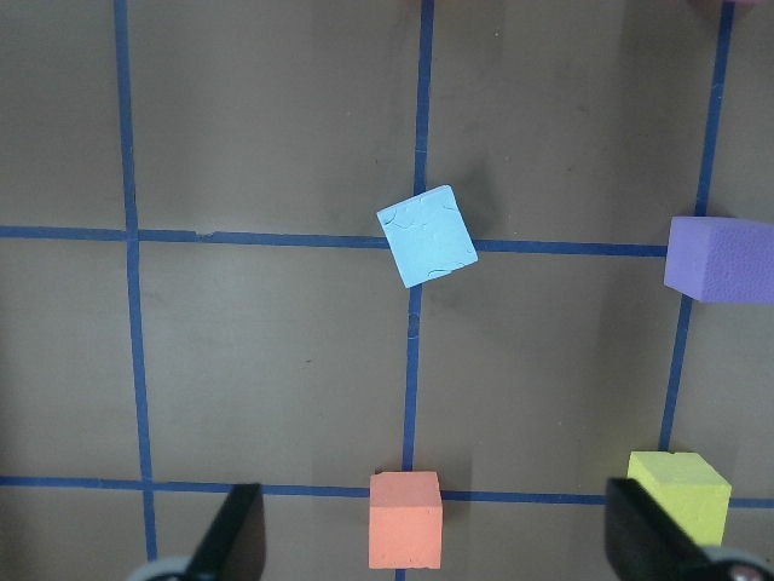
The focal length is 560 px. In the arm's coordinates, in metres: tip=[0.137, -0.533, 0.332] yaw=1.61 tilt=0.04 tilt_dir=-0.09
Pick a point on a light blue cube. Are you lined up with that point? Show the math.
Light blue cube: at (425, 234)
Going straight down, the gripper lands at: (406, 299)
Gap right in the picture: about 0.013 m
Gap up in the picture: about 0.060 m
Picture right, in the arm's axes = (cos(yaw), sin(yaw)) = (cos(1.61), sin(1.61)) = (-0.039, 0.999)
Picture up, in the arm's axes = (-sin(yaw), cos(yaw)) = (-0.999, -0.039)
Move = gap right * picture right + gap up * picture up = 0.013 * (-0.039, 0.999) + 0.060 * (-0.999, -0.039) = (-0.060, 0.011) m
Target = tip + move = (0.137, -0.533) + (-0.060, 0.011) = (0.077, -0.522) m
Length of the move = sqrt((-0.060)^2 + 0.011^2) = 0.061 m
Lined up (within 0.02 m)? 0.061 >= 0.02, so no
